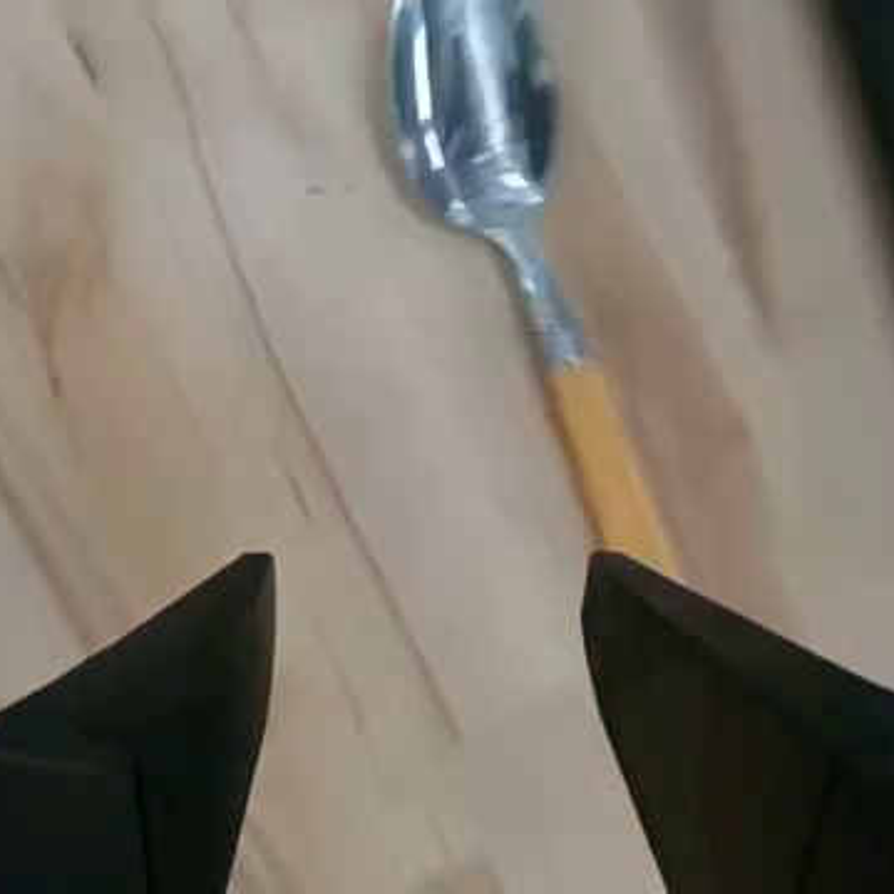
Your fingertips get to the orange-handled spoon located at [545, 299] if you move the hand 39 mm to the right, 19 mm up and 120 mm forward.
